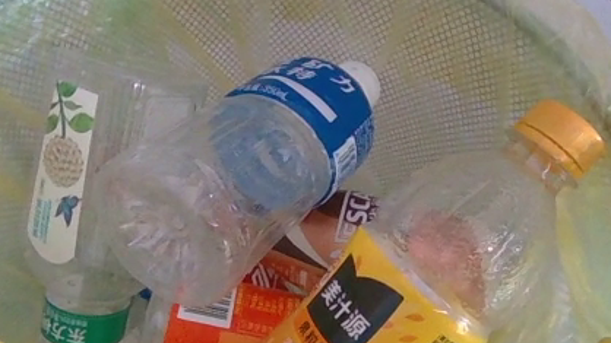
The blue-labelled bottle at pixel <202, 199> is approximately 5.9 centimetres in width.
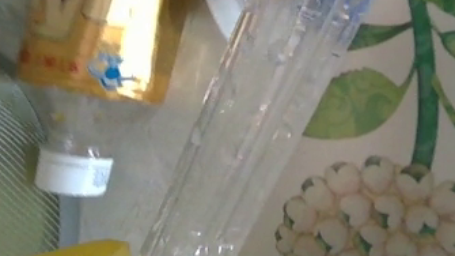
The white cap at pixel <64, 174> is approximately 1.7 centimetres in width.
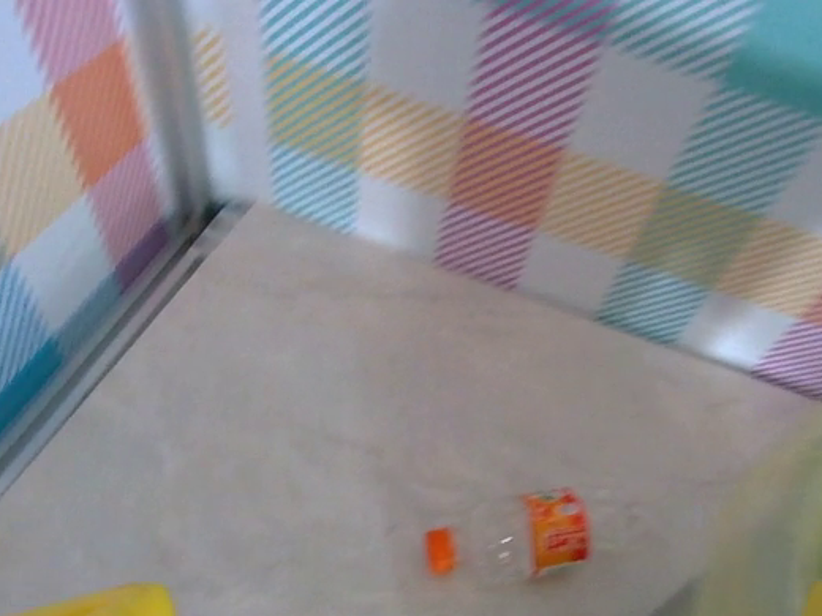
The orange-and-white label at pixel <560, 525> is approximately 4.1 centimetres in width.
